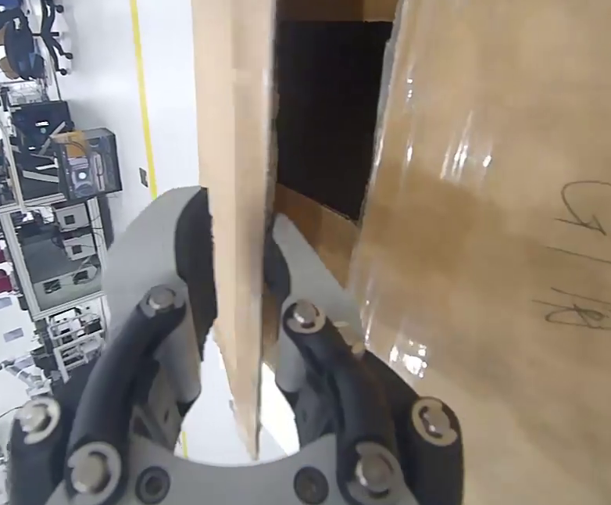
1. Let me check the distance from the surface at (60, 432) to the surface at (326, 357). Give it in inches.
2.1 in
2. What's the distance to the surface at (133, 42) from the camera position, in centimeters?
181.5 cm
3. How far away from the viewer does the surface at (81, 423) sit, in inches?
2.5 in
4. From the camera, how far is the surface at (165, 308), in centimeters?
8.3 cm
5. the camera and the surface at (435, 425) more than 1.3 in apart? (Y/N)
Y
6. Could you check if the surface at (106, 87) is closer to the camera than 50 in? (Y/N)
N
